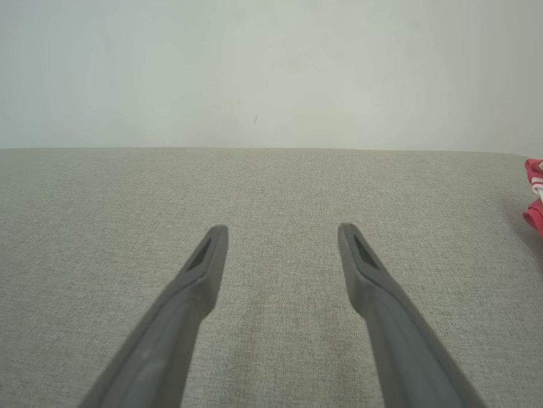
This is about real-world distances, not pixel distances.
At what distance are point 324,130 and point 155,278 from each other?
1.543 ft

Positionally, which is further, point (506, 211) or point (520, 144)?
point (520, 144)

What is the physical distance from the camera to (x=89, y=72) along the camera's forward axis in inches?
23.80

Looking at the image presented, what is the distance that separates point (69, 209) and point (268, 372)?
25.9 cm

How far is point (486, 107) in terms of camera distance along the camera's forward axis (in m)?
0.508

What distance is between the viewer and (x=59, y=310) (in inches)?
7.46

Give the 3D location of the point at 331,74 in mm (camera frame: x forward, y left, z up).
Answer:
(531, -113, 243)

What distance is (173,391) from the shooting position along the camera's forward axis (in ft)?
0.203

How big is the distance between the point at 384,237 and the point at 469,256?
6.7 centimetres

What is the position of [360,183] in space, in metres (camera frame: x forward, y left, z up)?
(0.305, -0.099, 0.023)

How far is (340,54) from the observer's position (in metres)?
0.514

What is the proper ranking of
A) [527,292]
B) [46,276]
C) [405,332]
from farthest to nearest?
[46,276]
[527,292]
[405,332]

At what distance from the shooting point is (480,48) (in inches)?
18.52

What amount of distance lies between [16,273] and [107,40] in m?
0.519

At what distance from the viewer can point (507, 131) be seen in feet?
1.705

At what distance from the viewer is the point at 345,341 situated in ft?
0.518

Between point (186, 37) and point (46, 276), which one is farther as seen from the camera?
point (186, 37)

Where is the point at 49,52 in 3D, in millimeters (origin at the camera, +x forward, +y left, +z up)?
(597, 447, 304)

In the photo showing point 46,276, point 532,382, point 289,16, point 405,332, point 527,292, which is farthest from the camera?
point 289,16

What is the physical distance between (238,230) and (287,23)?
433 millimetres

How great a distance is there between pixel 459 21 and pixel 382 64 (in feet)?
0.455

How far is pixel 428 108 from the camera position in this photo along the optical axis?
20.79 inches

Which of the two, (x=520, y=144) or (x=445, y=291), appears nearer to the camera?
(x=445, y=291)
